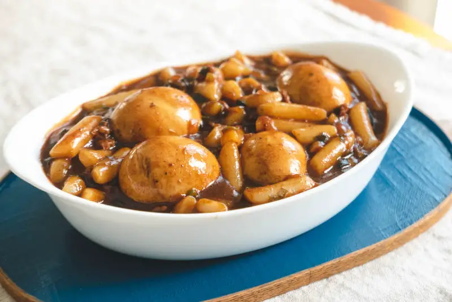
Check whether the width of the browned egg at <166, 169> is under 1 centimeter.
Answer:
no
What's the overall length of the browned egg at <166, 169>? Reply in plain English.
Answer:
The object referred to as the browned egg at <166, 169> is roughly 5 centimeters long.
